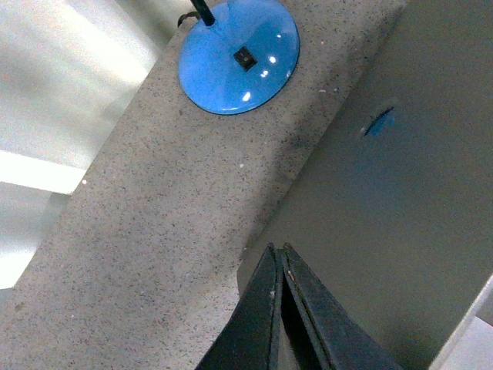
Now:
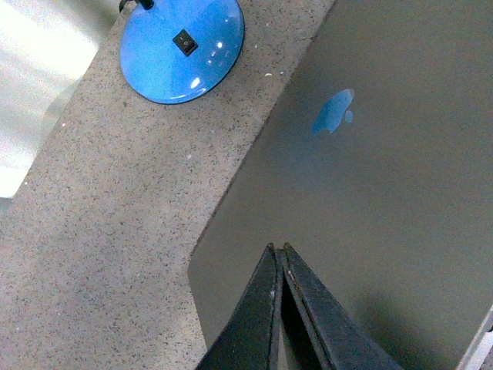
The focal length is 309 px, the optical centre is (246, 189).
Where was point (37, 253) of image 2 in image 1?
[92, 247]
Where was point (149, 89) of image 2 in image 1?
[204, 99]
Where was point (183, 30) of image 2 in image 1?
[244, 46]
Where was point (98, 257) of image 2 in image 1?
[150, 255]
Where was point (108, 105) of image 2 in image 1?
[165, 113]
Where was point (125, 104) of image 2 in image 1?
[181, 112]
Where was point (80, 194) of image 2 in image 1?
[135, 195]
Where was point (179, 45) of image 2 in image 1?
[239, 60]
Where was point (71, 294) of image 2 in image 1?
[123, 288]
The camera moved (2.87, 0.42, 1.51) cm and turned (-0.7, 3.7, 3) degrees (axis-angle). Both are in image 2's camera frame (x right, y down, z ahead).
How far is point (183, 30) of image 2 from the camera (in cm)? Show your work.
Same point in image 1: (244, 46)
Lens distortion: small
With the camera's turn undone = (244, 46) rotated by (0.7, -3.7, -3) degrees = (216, 42)
Disparity in x = 216 - 183 = 33 px
Pixels from centre = 216 - 246 = -30 px
Depth = (focal length · move right - pixels from centre · move ahead) / disparity = (309 · 2.87 - (-30) · 1.51) / 33 = (886.83 - (-45.3)) / 33 = 932.13 / 33 = 28.2 cm
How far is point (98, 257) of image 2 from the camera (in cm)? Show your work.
Same point in image 1: (150, 255)
Lens distortion: small
With the camera's turn undone = (150, 255) rotated by (0.7, -3.7, -3) degrees = (132, 258)
Disparity in x = 132 - 98 = 34 px
Pixels from centre = 132 - 246 = -114 px
Depth = (focal length · move right - pixels from centre · move ahead) / disparity = (309 · 2.87 - (-114) · 1.51) / 34 = (886.83 - (-172.14)) / 34 = 1058.97 / 34 = 31.1 cm
